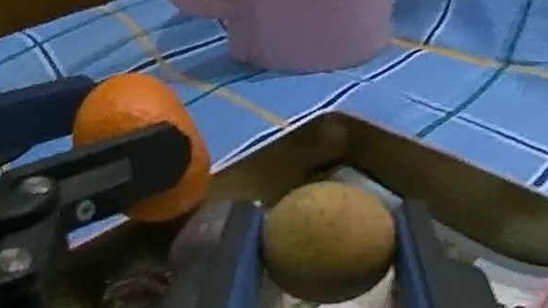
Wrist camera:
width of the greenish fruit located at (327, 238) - 2.6 centimeters
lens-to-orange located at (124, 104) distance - 15.8 centimeters
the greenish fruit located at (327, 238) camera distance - 10.6 centimeters
